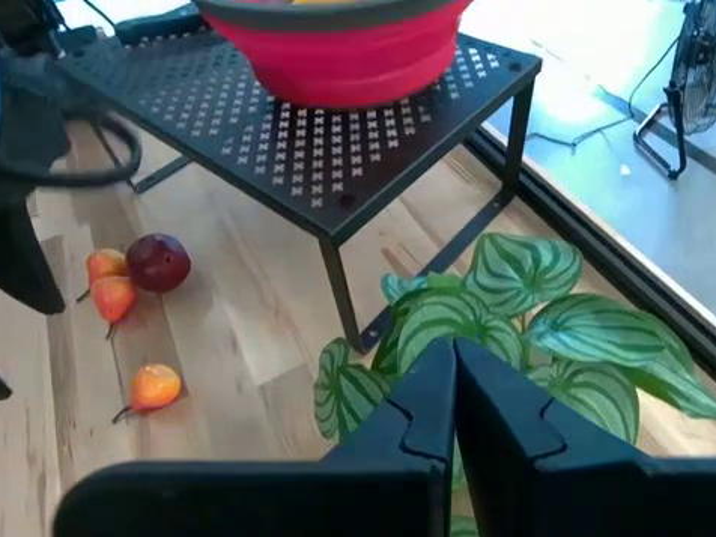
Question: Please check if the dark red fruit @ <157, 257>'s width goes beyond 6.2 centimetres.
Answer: nope

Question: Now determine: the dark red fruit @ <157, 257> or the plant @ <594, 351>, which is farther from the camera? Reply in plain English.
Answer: The more distant is the dark red fruit.

